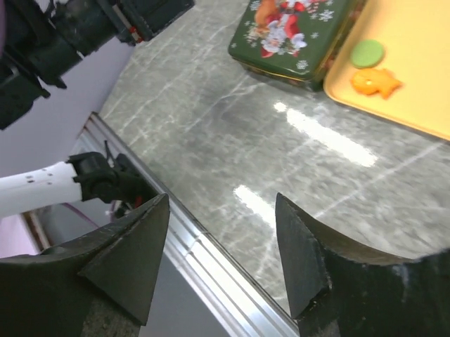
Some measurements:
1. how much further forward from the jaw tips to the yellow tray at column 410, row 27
~32.5 centimeters
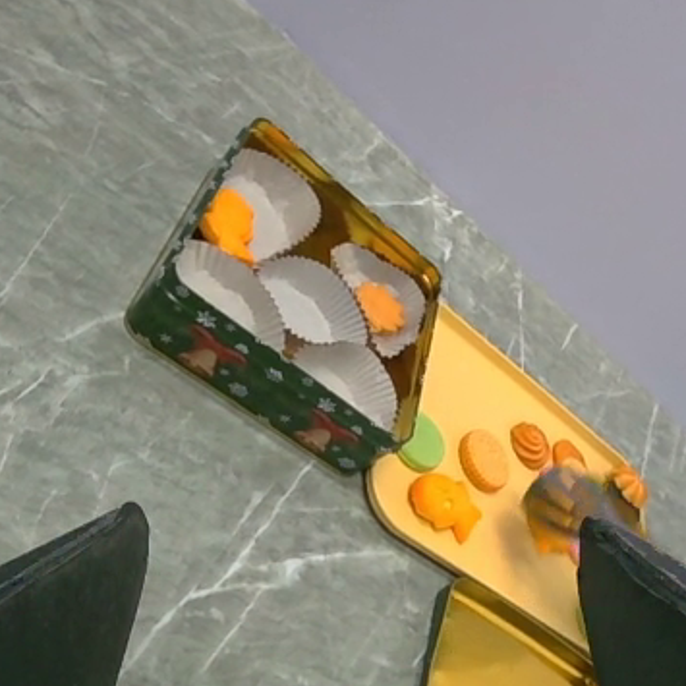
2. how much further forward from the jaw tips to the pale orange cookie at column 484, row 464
~26.5 centimeters
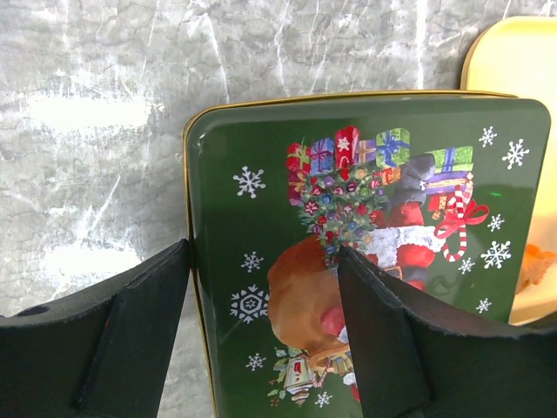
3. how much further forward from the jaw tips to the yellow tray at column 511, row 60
~14.0 centimeters
